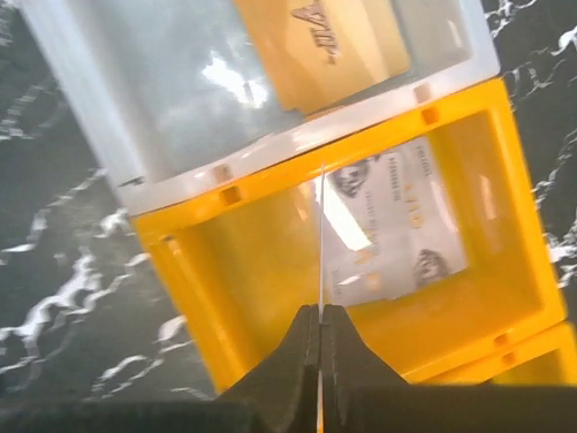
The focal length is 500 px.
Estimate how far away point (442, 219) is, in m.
0.298
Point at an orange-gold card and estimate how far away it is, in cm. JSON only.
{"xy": [318, 27], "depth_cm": 26.1}
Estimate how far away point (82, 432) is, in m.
0.042
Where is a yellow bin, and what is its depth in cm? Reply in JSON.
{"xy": [220, 257], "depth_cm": 28.5}
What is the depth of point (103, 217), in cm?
27.6
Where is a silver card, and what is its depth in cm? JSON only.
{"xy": [393, 217], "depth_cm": 29.3}
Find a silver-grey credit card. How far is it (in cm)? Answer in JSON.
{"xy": [320, 245], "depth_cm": 29.1}
